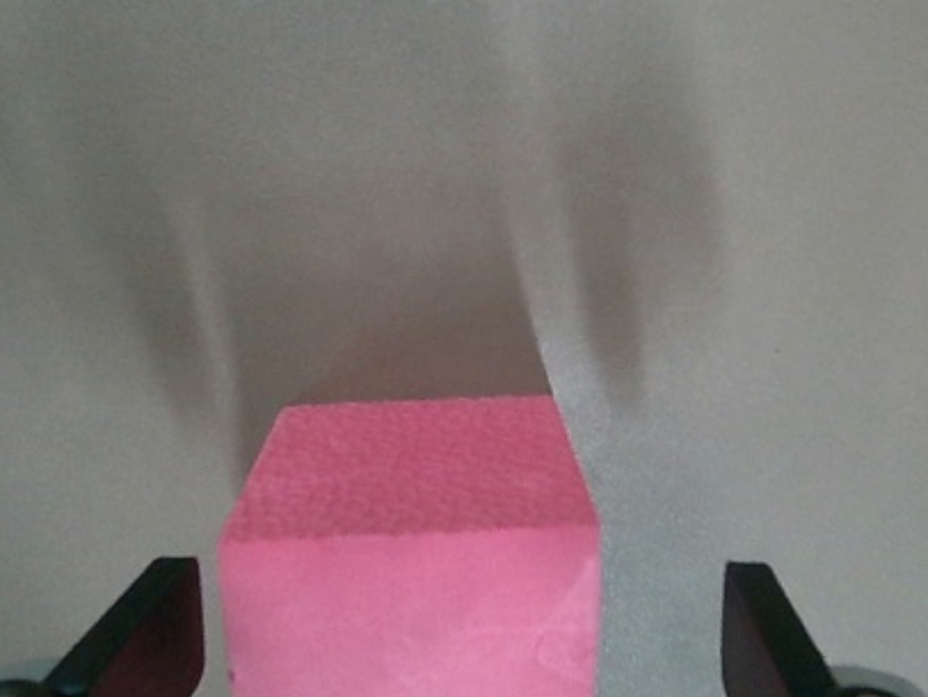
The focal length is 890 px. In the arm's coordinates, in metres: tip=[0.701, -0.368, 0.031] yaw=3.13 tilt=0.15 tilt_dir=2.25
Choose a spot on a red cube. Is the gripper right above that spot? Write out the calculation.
Red cube: pixel (408, 602)
Going straight down, the gripper lands at: (461, 612)
Gap right in the image ≈ -0.008 m
Gap up in the image ≈ 0.020 m
Image right, in the arm's axes = (cos(yaw), sin(yaw)) = (cos(3.13), sin(3.13)) = (-1.000, 0.012)
Image up, in the arm's axes = (-sin(yaw), cos(yaw)) = (-0.012, -1.000)
Move = gap right * image right + gap up * image up = -0.008 * (-1.000, 0.012) + 0.020 * (-0.012, -1.000) = (0.008, -0.020) m
New position = tip + move = (0.701, -0.368) + (0.008, -0.020) = (0.709, -0.388) m
Length of the move = sqrt(0.008^2 + (-0.020)^2) = 0.022 m
Lined up (within 0.02 m)? 0.022 >= 0.02, so no
